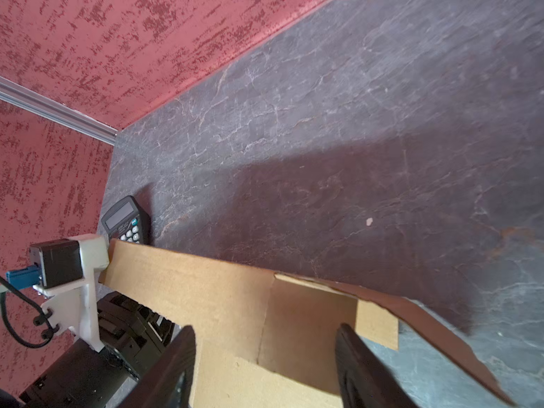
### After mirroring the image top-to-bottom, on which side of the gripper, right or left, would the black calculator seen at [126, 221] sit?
left

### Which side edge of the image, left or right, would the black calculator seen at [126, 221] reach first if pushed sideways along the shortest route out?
left

